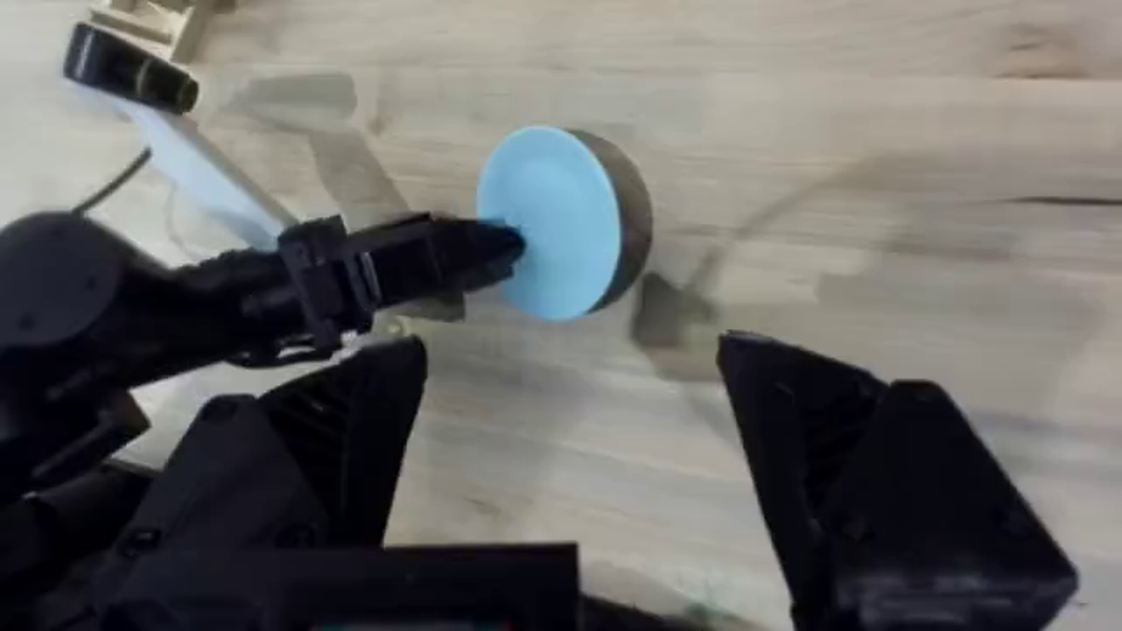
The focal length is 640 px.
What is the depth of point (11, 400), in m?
0.264
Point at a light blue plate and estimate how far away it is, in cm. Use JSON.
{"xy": [574, 274], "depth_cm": 38.7}
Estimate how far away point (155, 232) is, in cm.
51.0
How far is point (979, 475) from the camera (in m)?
0.121
